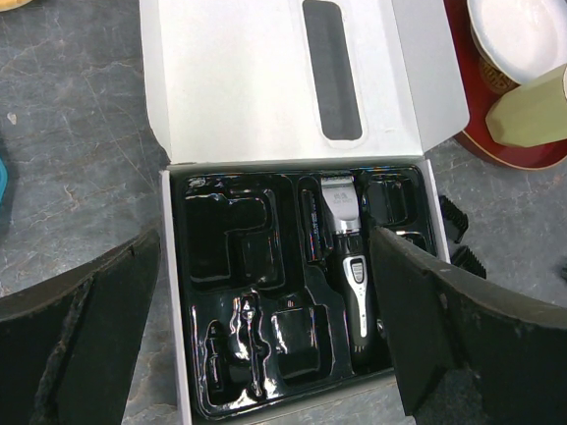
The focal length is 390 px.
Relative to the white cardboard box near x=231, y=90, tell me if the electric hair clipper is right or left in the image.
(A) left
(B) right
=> (B) right
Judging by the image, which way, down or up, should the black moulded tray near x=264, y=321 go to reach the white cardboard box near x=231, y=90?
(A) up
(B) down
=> (A) up
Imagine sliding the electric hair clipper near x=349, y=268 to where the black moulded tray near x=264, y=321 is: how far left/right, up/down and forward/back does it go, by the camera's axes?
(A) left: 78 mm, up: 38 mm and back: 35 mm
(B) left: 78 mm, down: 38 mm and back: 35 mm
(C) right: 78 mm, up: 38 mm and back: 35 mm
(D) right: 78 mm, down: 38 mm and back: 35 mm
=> (B) left: 78 mm, down: 38 mm and back: 35 mm
